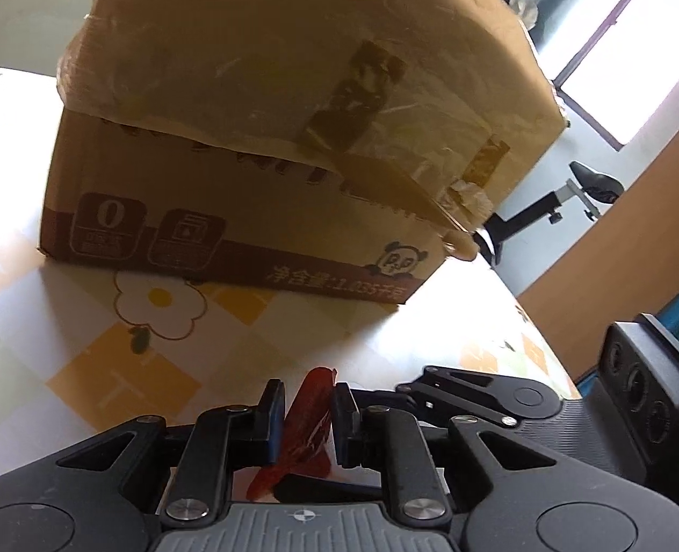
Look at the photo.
farther item, the surface at (x=489, y=199) vs the surface at (x=64, y=475)	the surface at (x=489, y=199)
measured depth of the surface at (x=20, y=86)	25.5 cm
the surface at (x=260, y=422) range from camera	10.1 cm
